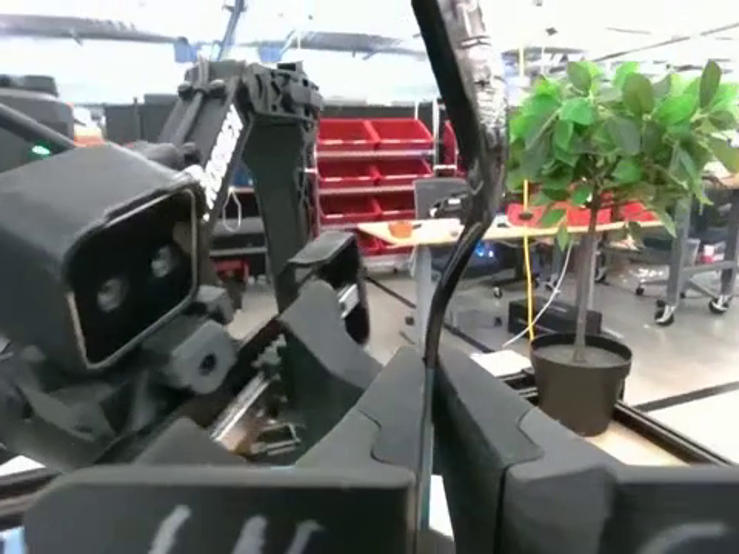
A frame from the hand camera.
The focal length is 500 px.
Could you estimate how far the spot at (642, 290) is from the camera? About 377.9 cm from the camera.
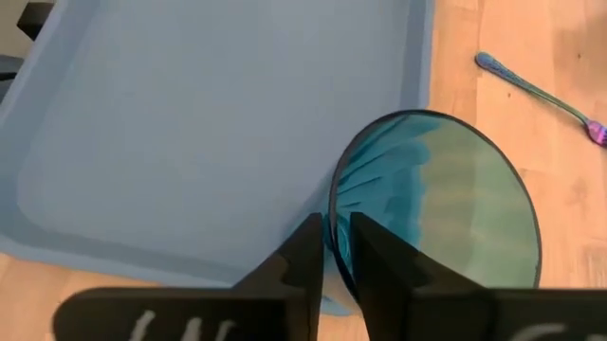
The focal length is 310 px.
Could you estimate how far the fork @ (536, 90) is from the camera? About 32.3 cm from the camera.
